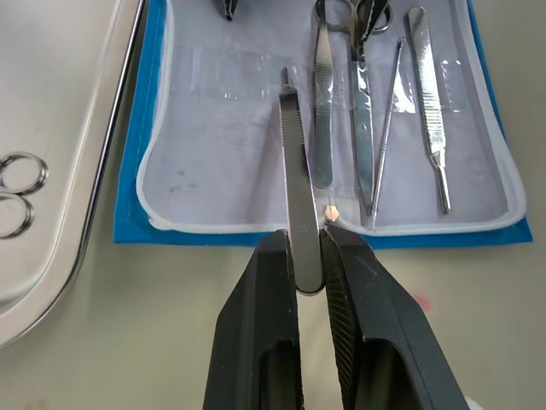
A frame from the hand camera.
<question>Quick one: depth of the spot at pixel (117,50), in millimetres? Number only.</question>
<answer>169</answer>
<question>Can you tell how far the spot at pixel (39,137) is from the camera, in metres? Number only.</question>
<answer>0.175</answer>
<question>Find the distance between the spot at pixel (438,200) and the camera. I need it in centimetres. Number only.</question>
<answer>14.9</answer>
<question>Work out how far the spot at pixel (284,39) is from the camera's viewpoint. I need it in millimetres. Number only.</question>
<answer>177</answer>
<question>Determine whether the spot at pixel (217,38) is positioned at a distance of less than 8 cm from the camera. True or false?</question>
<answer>False</answer>
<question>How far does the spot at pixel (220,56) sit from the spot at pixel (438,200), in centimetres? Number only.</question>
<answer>12.8</answer>
